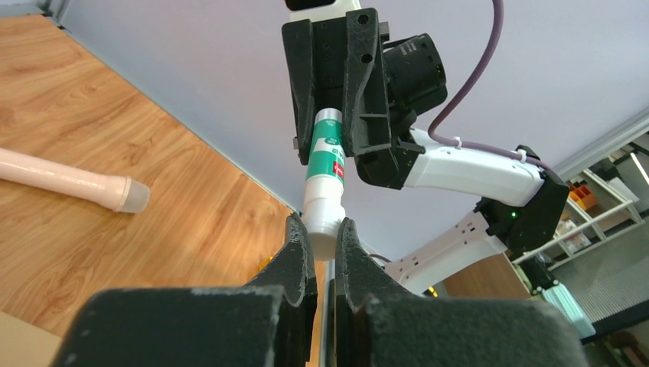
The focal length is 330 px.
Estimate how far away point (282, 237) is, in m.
0.687
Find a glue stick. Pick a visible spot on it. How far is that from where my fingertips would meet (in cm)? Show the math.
Where the fingertips would meet: at (327, 225), depth ≈ 14.9 cm
Glue stick: at (323, 217), depth ≈ 13.8 cm
Ahead = object depth - fingertip depth = 13.8 - 14.9 = -1.1 cm
Right of the fingertips ≈ -0.2 cm
Down from the fingertips ≈ -0.5 cm
Total distance = √(ahead² + right² + down²) = √((-1.1)² + (-0.2)² + (-0.5)²) = 1.2 cm
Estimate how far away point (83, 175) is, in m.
0.405
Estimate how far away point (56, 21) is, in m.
0.635
